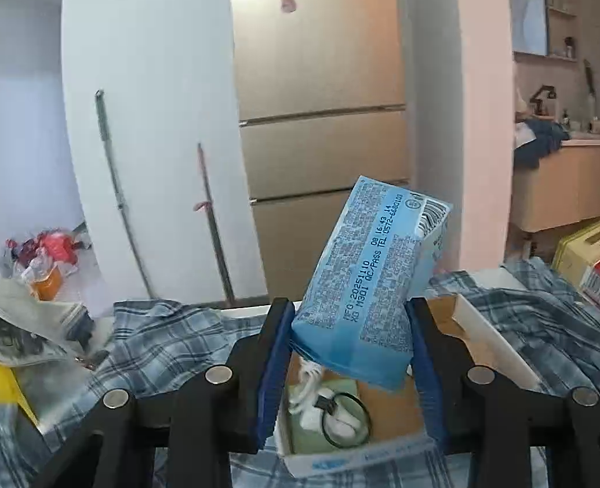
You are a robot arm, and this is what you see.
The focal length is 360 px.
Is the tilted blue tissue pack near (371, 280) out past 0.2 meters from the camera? No
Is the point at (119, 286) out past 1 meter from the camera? Yes
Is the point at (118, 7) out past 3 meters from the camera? No
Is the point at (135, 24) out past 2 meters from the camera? No
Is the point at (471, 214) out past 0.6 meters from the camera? Yes
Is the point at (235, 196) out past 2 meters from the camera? No
